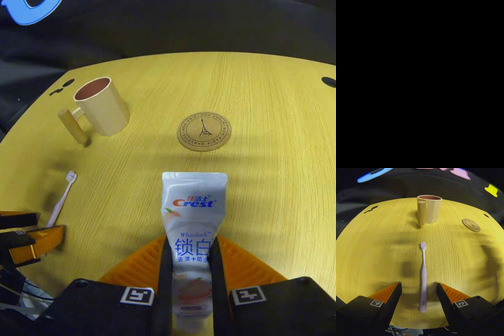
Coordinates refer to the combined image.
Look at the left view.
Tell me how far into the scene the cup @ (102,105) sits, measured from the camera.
Approximately 31.6 centimeters.

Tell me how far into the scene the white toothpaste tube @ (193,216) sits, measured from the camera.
Approximately 13.1 centimeters.

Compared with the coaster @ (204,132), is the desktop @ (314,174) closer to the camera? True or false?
True.

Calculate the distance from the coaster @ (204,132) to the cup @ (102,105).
Approximately 19.2 centimeters.

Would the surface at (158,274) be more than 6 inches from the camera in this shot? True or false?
False.

